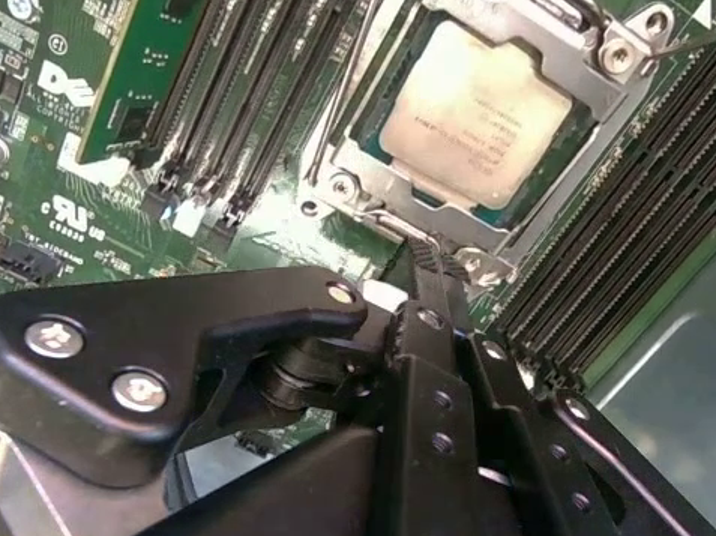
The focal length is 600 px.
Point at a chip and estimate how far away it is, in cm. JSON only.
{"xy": [476, 119], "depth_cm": 16.4}
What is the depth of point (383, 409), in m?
0.094
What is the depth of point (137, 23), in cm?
13.2
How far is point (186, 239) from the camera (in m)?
0.190
